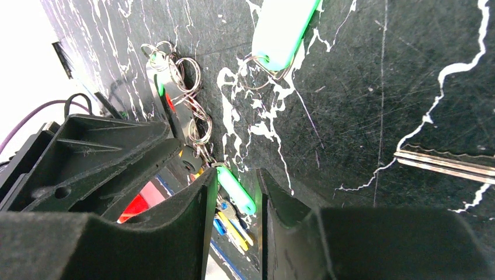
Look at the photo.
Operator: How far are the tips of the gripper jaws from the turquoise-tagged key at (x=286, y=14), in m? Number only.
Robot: 0.088
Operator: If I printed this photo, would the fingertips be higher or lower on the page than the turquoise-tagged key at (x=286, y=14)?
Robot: lower
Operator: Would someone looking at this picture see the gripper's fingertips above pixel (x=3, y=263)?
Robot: yes
